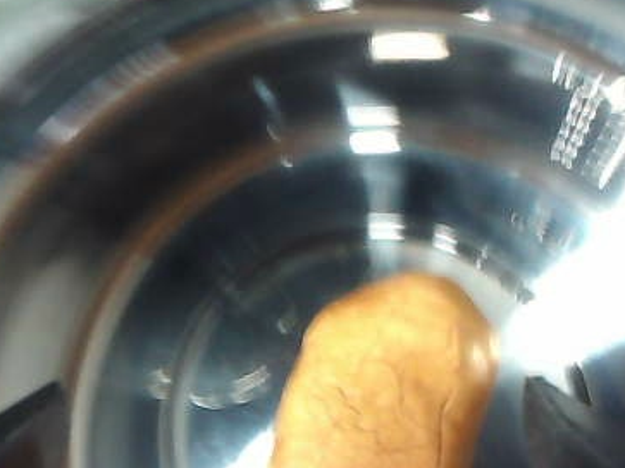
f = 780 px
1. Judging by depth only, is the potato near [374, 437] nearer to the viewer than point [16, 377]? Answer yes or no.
yes
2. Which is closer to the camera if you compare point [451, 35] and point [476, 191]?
point [451, 35]
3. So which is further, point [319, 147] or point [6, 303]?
point [319, 147]
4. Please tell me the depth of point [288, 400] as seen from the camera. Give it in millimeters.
198
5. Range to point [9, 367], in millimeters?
222
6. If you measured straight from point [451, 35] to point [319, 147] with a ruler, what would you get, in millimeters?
66
